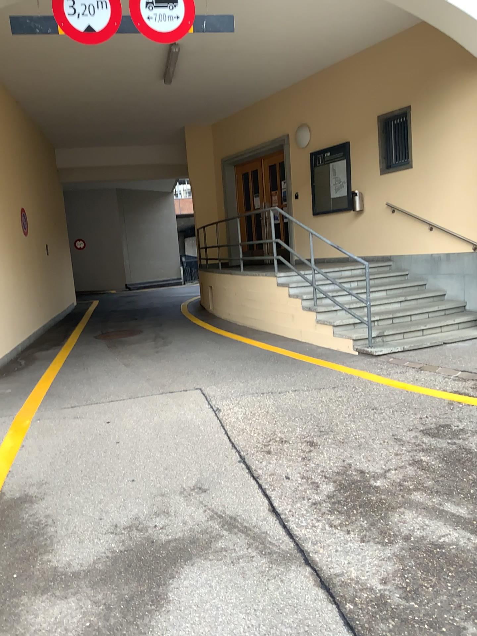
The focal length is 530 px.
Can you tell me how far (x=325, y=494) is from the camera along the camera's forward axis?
310 cm

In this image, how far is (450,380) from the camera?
4973 mm

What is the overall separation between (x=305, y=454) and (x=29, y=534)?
70.6 inches

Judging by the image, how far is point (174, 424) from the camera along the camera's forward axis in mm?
4398

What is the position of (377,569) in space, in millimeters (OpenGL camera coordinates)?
(644, -1185, -2428)

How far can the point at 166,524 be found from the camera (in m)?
2.93

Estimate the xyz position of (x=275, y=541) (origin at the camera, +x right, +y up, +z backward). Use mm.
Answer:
(195, -1173, -2689)

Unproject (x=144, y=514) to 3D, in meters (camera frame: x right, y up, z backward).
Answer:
(-0.54, -1.17, -3.05)

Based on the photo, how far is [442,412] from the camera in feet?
14.0

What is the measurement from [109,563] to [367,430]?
2.17m

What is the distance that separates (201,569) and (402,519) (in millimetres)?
1089

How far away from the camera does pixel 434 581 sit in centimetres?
231

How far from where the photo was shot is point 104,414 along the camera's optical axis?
4.72 metres

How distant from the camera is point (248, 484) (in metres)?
3.30

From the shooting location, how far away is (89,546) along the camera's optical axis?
2.78 m
